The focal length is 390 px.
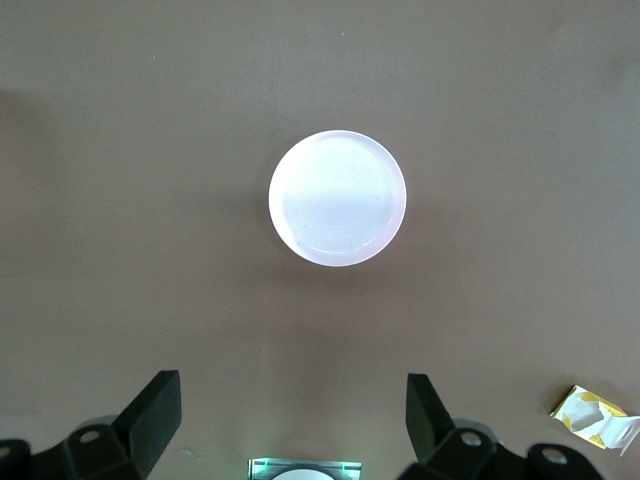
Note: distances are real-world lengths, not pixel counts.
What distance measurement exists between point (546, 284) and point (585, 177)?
162mm

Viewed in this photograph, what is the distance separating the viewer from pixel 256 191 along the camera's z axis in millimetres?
532

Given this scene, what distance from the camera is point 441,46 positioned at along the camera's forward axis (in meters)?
0.483

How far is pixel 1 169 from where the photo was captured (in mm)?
520

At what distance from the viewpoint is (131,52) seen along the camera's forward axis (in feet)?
1.581

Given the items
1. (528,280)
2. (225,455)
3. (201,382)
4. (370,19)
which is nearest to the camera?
(370,19)

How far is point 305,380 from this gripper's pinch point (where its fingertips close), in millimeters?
480

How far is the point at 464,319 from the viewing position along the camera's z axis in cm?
58.9

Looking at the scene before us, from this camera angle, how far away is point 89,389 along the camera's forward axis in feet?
2.025

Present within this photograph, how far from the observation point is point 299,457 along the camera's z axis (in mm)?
660

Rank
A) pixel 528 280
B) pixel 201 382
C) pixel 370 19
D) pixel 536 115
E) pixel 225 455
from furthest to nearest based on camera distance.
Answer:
pixel 225 455
pixel 201 382
pixel 528 280
pixel 536 115
pixel 370 19

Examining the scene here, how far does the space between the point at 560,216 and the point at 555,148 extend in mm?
97

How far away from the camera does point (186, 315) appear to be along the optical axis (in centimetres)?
58.2

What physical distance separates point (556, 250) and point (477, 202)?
0.143 meters

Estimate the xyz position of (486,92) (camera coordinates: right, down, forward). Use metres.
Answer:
(0.213, -0.194, 0.499)

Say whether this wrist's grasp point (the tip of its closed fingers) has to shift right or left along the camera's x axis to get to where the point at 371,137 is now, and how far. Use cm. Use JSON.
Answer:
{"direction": "right", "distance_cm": 7.6}

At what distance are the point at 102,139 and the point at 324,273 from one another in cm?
35.2

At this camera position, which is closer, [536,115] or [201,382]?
[536,115]

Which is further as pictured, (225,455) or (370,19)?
(225,455)

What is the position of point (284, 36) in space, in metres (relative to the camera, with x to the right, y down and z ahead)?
(-0.047, -0.256, 0.479)

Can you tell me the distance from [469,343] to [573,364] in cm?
17.7

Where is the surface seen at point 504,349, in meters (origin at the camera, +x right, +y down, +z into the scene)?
(0.286, 0.169, 0.604)

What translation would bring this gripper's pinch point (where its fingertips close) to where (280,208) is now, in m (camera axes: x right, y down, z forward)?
(-0.047, -0.105, 0.366)

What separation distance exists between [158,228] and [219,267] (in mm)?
101

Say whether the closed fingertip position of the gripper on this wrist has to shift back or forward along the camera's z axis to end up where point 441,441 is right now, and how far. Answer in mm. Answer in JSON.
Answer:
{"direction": "back", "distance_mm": 54}

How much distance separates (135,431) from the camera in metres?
0.114
